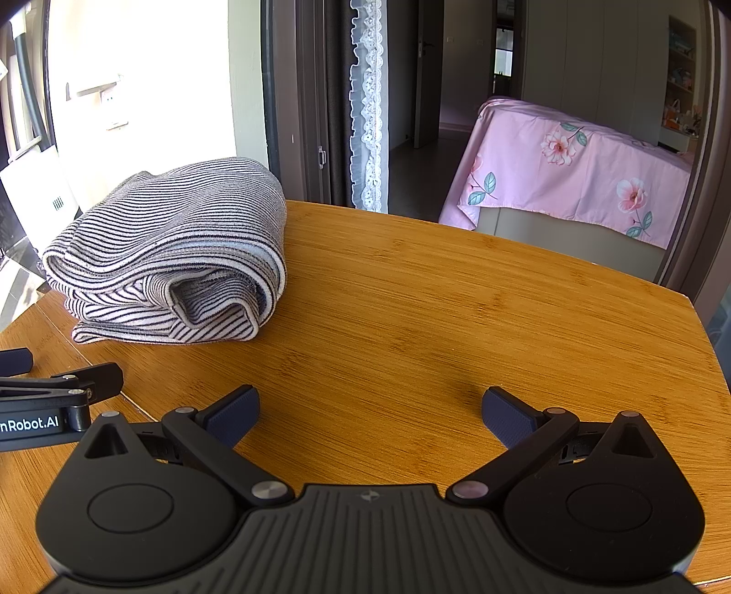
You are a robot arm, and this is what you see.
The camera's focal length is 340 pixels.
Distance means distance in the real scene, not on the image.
The spot at [263, 358] lies at a distance from the spot at [232, 140] of about 440 mm.
Relative to the camera, the spot at [159, 115] sits at a depth of 464 mm.
The depth of the spot at [433, 191] is 1836 mm.
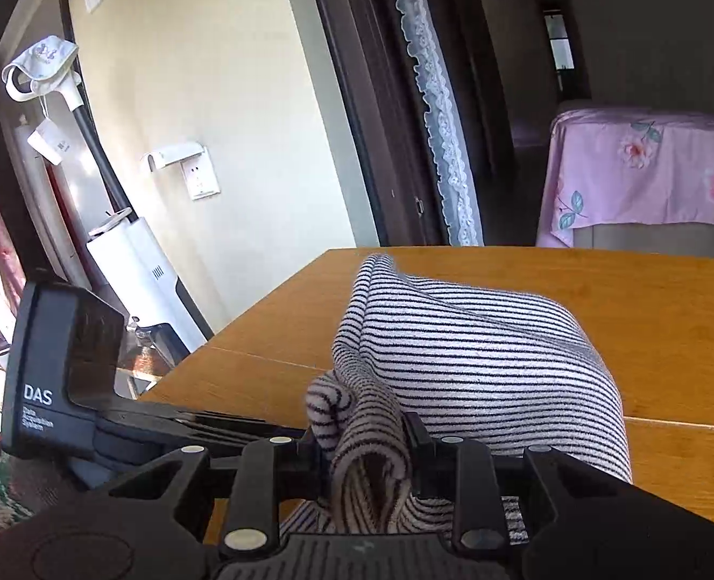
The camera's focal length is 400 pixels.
The spot at [680, 373] lies at a distance from the spot at [602, 198] of about 947 mm.
Relative to the camera, the spot at [590, 511] sits at a depth of 52 mm.
The depth of the spot at [681, 207] is 888 mm.
